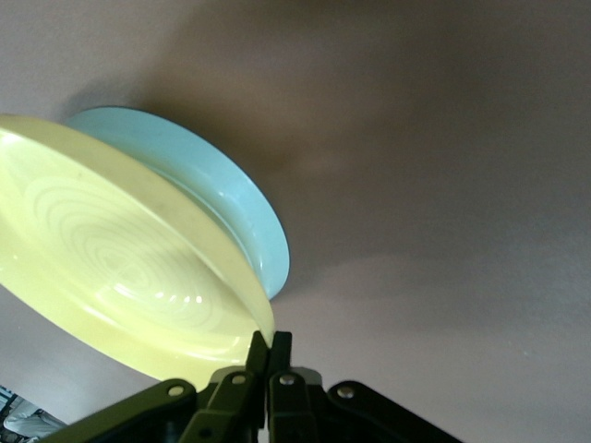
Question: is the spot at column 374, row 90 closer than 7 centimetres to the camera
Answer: No.

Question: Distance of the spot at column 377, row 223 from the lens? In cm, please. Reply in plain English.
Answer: Relative to the camera, the spot at column 377, row 223 sits at a depth of 19.4 centimetres.

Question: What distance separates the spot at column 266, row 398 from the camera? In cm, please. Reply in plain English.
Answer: The z-distance from the camera to the spot at column 266, row 398 is 12.7 centimetres.

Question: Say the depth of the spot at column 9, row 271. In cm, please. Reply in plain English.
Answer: The range from the camera to the spot at column 9, row 271 is 19.2 centimetres.

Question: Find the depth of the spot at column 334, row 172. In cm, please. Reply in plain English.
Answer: The z-distance from the camera to the spot at column 334, row 172 is 18.1 centimetres.

